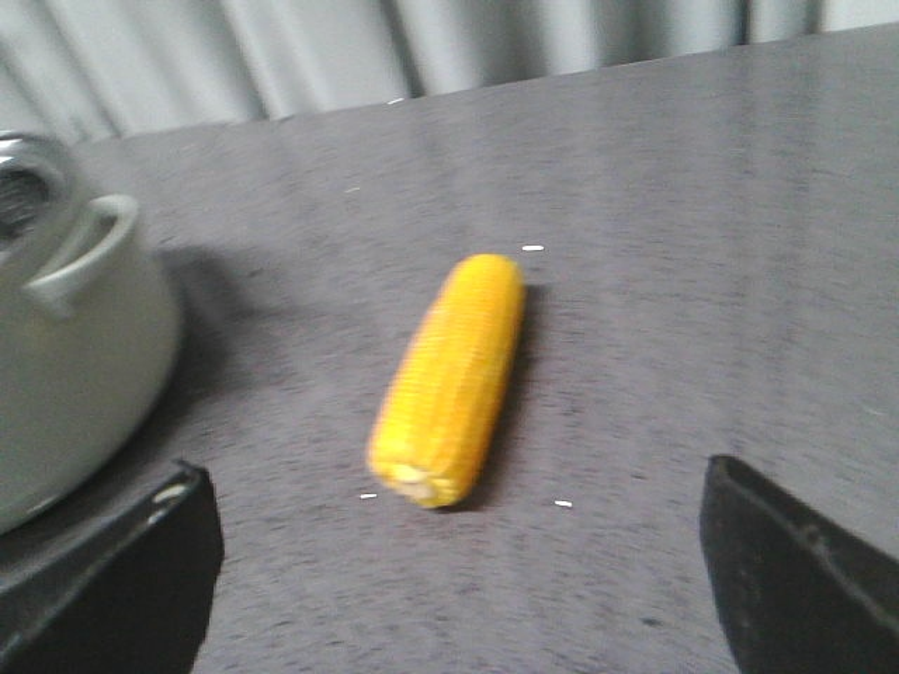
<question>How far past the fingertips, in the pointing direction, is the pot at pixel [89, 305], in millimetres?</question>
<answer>approximately 233 mm</answer>
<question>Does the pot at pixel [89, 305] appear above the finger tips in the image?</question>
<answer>yes</answer>
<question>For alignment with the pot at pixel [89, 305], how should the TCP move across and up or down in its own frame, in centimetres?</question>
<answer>left: 18.1 cm, then down: 4.3 cm</answer>
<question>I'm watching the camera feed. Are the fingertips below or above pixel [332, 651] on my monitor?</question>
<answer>above</answer>
